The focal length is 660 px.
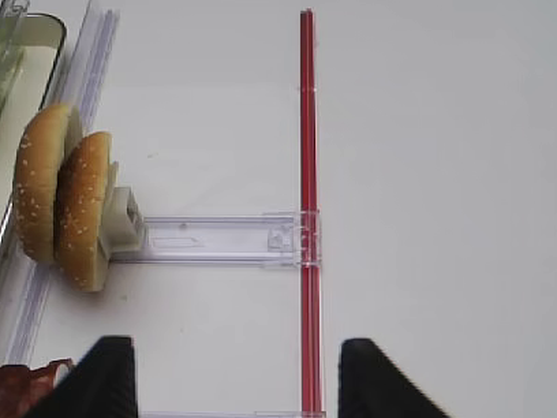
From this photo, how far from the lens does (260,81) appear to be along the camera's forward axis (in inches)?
19.84

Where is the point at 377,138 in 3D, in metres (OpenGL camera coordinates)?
(0.068, 0.049, -0.466)

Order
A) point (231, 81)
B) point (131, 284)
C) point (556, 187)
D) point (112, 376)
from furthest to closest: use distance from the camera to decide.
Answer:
point (231, 81) > point (556, 187) > point (131, 284) > point (112, 376)

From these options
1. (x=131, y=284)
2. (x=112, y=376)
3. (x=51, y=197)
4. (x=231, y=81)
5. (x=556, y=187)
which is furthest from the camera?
(x=231, y=81)

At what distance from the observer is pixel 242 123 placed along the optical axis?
0.48 meters

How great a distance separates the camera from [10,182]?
0.45m

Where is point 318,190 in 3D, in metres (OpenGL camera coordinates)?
(0.026, 0.012, -0.439)

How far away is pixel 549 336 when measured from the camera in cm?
37.5

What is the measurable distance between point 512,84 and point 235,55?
0.679 feet

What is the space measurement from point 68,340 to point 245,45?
27.3 centimetres

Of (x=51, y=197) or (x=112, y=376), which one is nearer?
(x=112, y=376)

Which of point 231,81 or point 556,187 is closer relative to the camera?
point 556,187

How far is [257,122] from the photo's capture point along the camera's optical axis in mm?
478

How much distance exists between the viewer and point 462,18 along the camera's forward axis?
0.54 m

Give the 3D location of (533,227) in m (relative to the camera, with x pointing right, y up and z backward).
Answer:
(0.155, -0.011, -0.419)

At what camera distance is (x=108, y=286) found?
396 millimetres

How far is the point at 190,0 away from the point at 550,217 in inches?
13.22

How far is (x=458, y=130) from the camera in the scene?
469mm

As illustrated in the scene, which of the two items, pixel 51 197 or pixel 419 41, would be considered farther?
pixel 419 41

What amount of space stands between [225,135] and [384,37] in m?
0.16

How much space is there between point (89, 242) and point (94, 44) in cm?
25.3

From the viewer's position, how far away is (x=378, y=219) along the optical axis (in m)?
0.42

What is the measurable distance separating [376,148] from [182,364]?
0.20 metres
